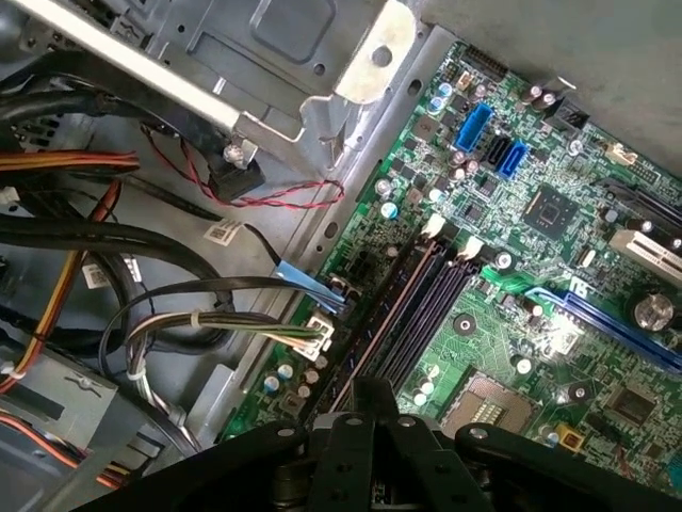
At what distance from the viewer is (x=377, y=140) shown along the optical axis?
0.22 m

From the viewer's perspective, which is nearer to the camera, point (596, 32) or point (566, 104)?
point (596, 32)

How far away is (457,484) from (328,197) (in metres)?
0.16

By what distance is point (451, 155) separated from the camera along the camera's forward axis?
0.20m

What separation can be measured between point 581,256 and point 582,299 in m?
0.02

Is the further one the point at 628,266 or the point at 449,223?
the point at 628,266

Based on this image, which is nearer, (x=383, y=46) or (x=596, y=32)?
(x=383, y=46)

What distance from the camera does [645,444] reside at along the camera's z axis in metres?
0.23

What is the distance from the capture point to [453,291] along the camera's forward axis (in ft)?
0.70

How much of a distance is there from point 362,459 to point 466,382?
14.7 centimetres

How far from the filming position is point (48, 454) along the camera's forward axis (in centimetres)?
22.1

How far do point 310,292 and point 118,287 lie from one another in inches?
3.43

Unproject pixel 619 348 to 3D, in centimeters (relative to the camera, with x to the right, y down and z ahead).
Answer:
(15.0, 4.7, 22.4)

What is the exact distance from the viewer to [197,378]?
23.5 centimetres

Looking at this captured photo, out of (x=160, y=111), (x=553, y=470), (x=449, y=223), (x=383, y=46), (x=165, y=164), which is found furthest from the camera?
(x=165, y=164)

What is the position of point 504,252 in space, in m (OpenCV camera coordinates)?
(0.083, -0.004, 0.215)

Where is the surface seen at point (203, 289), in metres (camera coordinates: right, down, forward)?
(-0.060, 0.012, 0.181)

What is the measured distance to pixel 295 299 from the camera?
0.739ft

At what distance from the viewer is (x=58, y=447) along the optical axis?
0.21 metres

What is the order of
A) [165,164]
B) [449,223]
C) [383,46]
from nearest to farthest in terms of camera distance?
[383,46] < [449,223] < [165,164]

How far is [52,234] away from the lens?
14.8 cm

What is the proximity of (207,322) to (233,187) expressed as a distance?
2.24 inches
